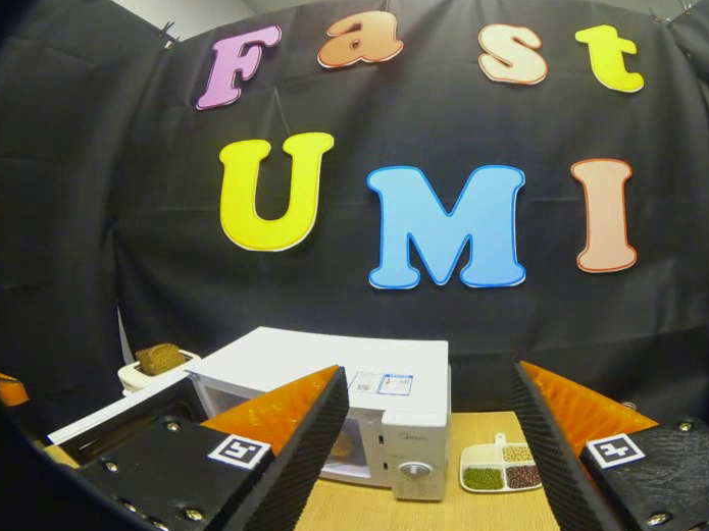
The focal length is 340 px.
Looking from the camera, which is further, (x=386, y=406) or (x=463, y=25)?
(x=463, y=25)

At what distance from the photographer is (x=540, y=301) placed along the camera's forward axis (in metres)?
0.605

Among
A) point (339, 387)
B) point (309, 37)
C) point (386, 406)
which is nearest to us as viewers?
point (339, 387)

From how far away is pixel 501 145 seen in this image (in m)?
0.590

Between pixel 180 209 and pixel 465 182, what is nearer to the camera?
pixel 465 182

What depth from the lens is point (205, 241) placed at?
2.612 feet

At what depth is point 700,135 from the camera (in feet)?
1.309

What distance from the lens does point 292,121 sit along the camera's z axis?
0.713 meters

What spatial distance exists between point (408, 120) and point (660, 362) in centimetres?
92.3

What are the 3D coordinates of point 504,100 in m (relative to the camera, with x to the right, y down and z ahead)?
(0.314, -0.413, 0.573)

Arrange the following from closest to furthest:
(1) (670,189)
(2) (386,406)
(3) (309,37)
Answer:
1. (2) (386,406)
2. (1) (670,189)
3. (3) (309,37)

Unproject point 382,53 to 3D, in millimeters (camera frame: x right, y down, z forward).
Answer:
(35, -578, 634)

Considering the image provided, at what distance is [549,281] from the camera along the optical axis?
0.595 metres

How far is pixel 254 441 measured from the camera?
0.083m

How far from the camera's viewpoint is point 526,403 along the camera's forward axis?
11.0cm

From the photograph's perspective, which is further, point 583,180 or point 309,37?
point 309,37

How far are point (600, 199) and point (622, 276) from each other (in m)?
0.209

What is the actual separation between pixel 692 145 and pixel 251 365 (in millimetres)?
1125

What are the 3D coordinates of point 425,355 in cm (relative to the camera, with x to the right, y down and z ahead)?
(11.7, 18.0, 53.9)

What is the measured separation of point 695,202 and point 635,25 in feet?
2.090

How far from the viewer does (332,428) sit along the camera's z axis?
0.123 meters

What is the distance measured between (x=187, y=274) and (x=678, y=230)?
1.268 metres

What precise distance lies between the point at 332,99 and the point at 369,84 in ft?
0.324
